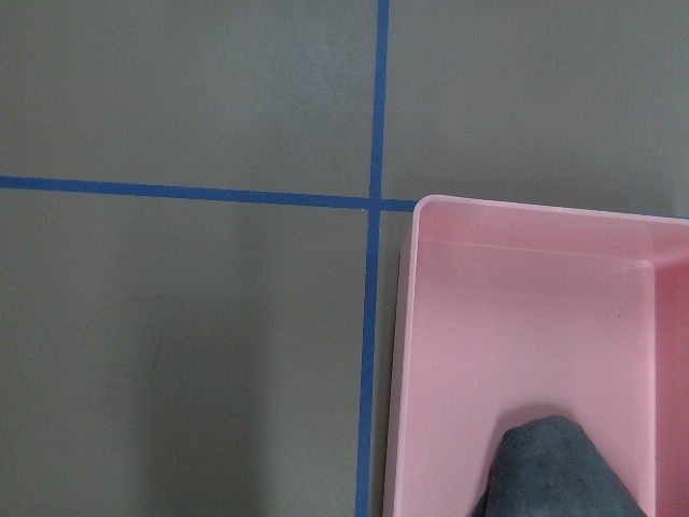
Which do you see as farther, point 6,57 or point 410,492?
point 6,57

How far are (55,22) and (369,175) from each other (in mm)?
310

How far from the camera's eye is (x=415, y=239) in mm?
324

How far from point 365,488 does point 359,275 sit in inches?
6.75

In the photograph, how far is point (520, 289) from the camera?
1.396 feet

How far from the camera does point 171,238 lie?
41.8 cm

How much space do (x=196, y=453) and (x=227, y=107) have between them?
291 millimetres

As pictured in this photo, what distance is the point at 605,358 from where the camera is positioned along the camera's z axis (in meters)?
0.42

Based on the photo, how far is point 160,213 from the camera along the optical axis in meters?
0.42

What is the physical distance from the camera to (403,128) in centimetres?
44.2

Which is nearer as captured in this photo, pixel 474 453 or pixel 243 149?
pixel 474 453

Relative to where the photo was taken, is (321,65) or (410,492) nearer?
(410,492)

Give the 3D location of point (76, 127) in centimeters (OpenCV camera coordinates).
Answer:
(-23.1, -11.1, 42.7)

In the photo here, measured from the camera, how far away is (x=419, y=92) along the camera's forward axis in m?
0.45

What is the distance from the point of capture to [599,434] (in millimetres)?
414

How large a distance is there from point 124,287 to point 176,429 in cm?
12.3

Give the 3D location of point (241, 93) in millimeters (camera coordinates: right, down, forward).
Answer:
(-92, -144, 439)

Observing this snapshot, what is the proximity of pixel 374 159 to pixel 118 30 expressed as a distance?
254 mm

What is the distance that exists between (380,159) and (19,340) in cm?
33.3

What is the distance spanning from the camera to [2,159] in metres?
0.42

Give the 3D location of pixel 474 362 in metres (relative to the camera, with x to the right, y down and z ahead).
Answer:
(0.107, 0.088, 0.415)
